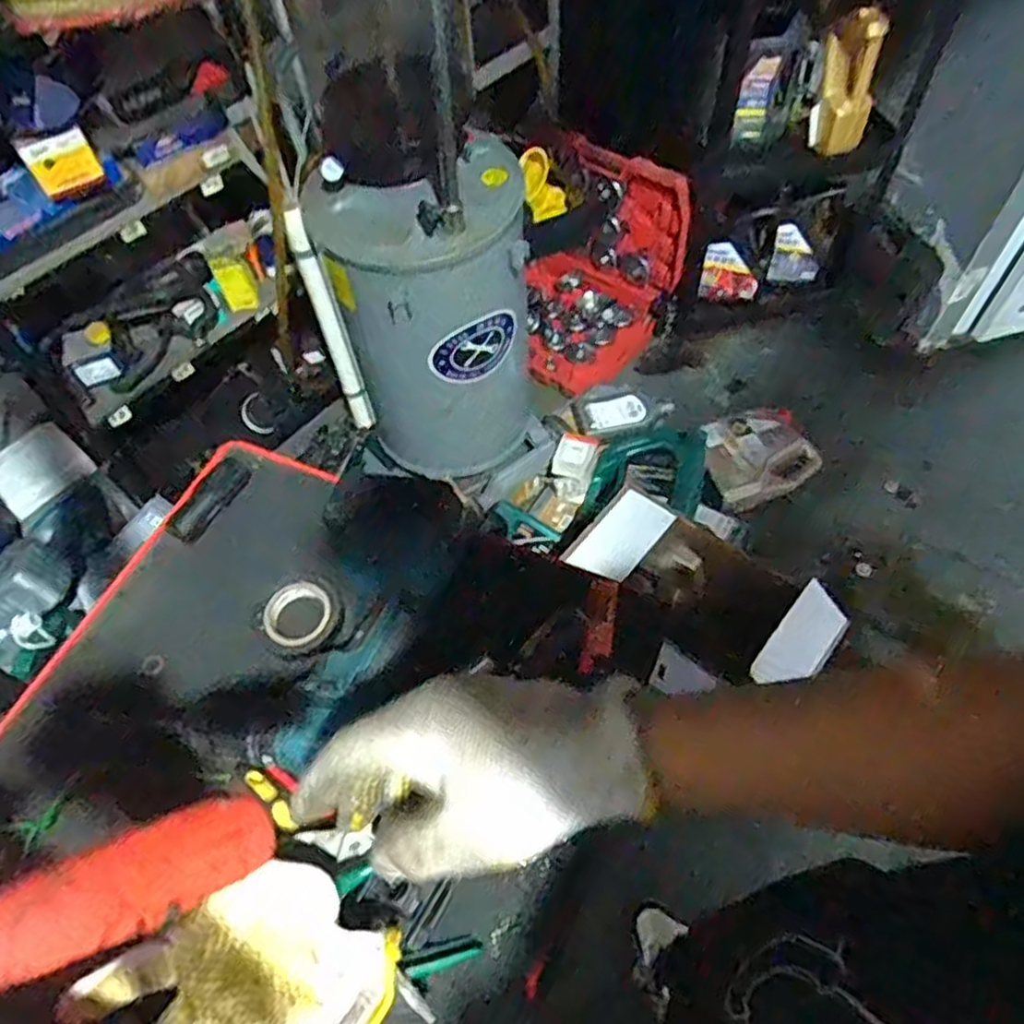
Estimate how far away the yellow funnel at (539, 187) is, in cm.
140.4
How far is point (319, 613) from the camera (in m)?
0.609
